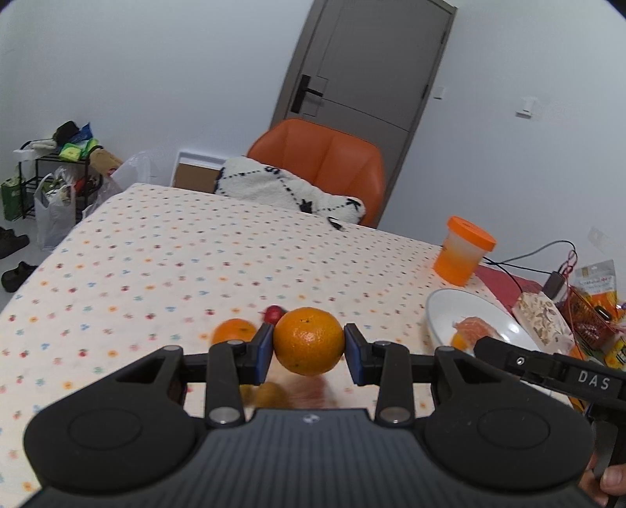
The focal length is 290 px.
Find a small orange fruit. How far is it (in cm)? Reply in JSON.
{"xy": [309, 342], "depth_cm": 13.1}
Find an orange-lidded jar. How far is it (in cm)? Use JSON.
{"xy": [466, 244], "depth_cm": 45.5}
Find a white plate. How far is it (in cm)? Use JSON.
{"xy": [448, 307], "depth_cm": 35.6}
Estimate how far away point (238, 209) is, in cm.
47.9
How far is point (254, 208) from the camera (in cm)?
50.6
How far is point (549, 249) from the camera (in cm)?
77.1
